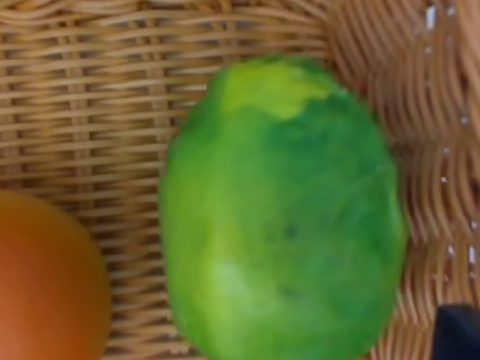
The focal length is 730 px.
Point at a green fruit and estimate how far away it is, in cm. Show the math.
Location: (282, 219)
Edges: (161, 231), (398, 205)
Span in the image = √((398 − 161)² + (231 − 205)²) = 238 px
True span ≈ 6.3 cm
Distance = focal length × true span / span in the image = 730 × 6.3 / 238 = 19.3 cm
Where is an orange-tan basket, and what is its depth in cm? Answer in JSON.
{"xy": [14, 26], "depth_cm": 23.8}
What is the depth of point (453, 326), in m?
0.109
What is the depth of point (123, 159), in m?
0.238
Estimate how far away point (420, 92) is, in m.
0.199
